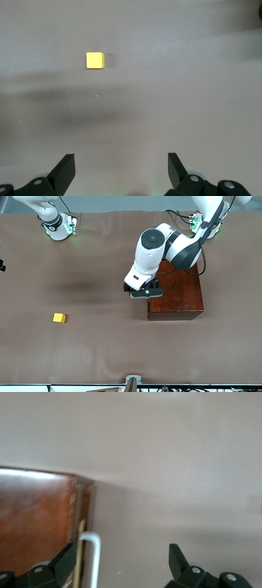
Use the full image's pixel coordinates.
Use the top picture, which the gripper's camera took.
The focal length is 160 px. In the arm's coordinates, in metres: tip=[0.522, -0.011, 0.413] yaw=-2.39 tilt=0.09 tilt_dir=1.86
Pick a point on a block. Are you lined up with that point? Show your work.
Block: at (94, 60)
Spot straight below the gripper: (132, 92)
Error right in the image ≈ -0.116 m
Error up in the image ≈ 0.112 m
Image right, in the arm's axes = (cos(yaw), sin(yaw)) = (cos(-2.39), sin(-2.39)) = (-0.731, -0.683)
Image up, in the arm's axes = (-sin(yaw), cos(yaw)) = (0.683, -0.731)
Move = error right * image right + error up * image up = -0.116 * (-0.731, -0.683) + 0.112 * (0.683, -0.731) = (0.161, -0.003) m
Goal = tip + move = (0.522, -0.011) + (0.161, -0.003) = (0.683, -0.014) m
Distance to move = sqrt(0.161^2 + (-0.003)^2) = 0.161 m
Lined up (within 0.02 m)? 0.161 >= 0.02, so no
